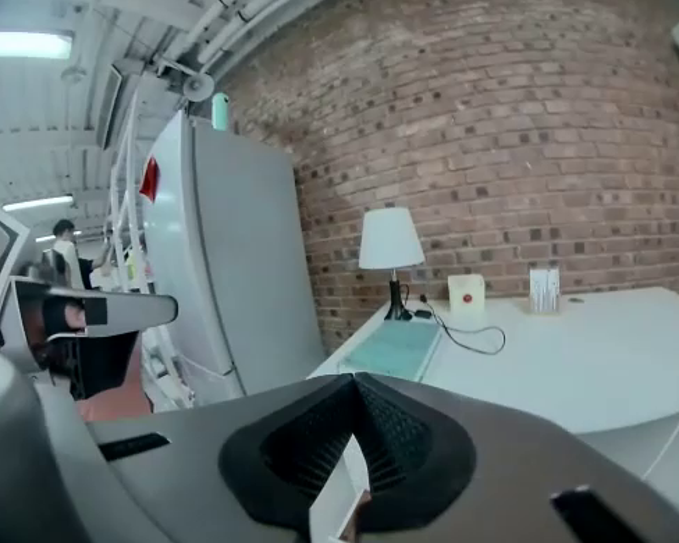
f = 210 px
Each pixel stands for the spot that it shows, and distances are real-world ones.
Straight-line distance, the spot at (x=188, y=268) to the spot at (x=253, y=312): 264 mm.
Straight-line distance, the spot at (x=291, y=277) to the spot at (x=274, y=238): 180 mm.
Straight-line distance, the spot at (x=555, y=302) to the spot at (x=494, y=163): 509 mm.
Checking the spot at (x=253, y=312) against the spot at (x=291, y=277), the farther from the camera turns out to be the spot at (x=291, y=277).
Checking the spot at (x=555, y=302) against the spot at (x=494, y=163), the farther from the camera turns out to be the spot at (x=494, y=163).
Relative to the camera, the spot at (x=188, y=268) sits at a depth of 545 mm.
